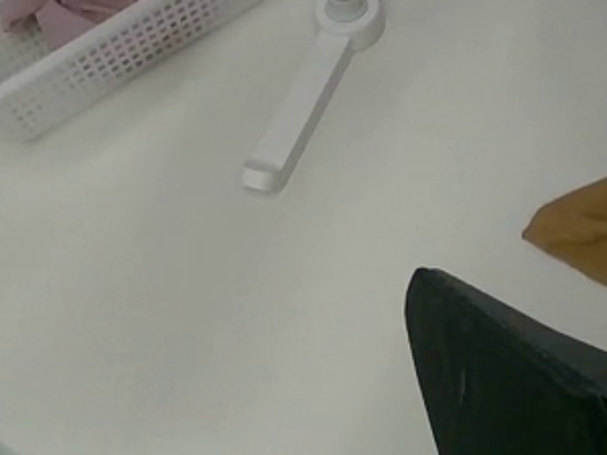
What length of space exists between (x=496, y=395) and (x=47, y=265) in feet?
1.877

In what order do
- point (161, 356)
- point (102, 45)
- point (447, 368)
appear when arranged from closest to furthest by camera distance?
point (447, 368)
point (161, 356)
point (102, 45)

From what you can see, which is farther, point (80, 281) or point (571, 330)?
point (80, 281)

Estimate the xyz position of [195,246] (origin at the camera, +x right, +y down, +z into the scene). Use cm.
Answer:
(-8.5, 1.5, 62.0)

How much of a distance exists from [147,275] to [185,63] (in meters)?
0.212

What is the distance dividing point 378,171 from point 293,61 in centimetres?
13.8

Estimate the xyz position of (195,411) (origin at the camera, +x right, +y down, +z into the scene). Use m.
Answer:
(-0.076, 0.128, 0.557)

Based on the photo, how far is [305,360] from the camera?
1.844ft

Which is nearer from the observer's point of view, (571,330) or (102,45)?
(571,330)

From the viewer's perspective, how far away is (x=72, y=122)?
2.304ft

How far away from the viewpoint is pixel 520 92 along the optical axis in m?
0.640

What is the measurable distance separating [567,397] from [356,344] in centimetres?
47.4

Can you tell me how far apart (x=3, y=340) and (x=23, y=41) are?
31.8 centimetres

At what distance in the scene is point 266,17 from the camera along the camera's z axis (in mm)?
724

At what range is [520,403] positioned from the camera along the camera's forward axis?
0.346 feet

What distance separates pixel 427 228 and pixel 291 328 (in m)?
0.123

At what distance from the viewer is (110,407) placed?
1.862 ft

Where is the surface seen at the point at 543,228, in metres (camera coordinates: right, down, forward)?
(0.162, 0.000, 0.576)

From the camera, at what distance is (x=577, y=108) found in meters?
0.625

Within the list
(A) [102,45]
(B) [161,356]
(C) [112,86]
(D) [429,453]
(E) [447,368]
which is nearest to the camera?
(E) [447,368]

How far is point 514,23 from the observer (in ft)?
2.214

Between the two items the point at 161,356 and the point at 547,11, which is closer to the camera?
the point at 161,356

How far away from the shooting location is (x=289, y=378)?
21.99 inches
